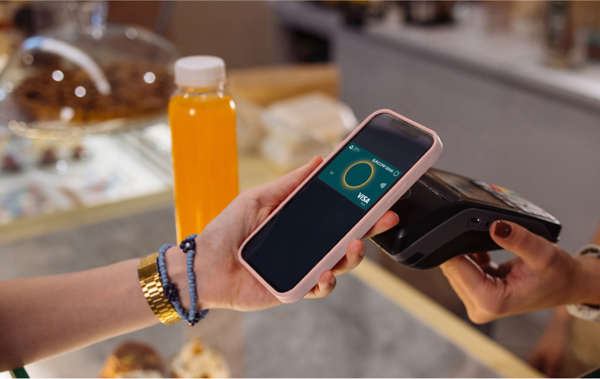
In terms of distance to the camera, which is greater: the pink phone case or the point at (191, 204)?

the point at (191, 204)

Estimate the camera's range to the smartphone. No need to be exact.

about 53 centimeters

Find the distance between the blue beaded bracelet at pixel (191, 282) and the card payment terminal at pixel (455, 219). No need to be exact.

about 18 centimeters

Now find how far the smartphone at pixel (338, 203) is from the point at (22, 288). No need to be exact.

about 23 centimeters

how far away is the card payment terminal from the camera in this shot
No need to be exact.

about 53 centimeters

